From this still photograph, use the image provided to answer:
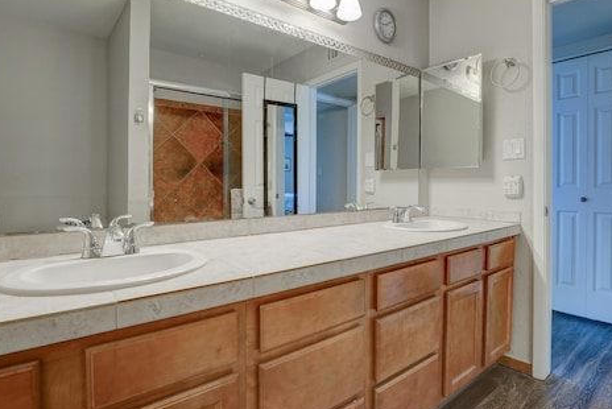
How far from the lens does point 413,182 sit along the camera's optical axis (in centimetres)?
237

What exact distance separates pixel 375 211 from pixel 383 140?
446mm

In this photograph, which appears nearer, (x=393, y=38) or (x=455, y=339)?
(x=455, y=339)

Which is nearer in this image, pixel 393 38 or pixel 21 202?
pixel 21 202

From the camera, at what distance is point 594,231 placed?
106 inches

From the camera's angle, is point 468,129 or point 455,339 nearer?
point 455,339

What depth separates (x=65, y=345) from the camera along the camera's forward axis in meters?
0.72

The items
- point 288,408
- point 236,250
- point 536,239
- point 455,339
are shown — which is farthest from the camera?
point 536,239

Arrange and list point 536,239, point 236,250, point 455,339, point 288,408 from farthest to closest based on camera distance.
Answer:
1. point 536,239
2. point 455,339
3. point 236,250
4. point 288,408

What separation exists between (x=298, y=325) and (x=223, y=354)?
228 mm

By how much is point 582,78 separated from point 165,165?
10.2 ft

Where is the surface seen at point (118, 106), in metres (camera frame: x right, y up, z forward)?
(-0.66, 0.35, 1.29)

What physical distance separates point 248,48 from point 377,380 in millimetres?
1445

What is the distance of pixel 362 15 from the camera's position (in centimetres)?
202

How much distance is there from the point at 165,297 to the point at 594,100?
10.8 feet

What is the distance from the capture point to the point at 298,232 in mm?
1741

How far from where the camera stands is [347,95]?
2.01 metres

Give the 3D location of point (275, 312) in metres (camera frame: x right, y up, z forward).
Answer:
(-0.08, -0.29, 0.99)

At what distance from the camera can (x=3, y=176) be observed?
1.13 meters

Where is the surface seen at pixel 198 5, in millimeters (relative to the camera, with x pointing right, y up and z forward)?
(-428, 799, 1442)

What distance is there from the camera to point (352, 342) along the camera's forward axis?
46.7 inches

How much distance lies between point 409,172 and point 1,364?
2.15m

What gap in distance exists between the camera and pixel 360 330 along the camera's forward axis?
1.21 metres
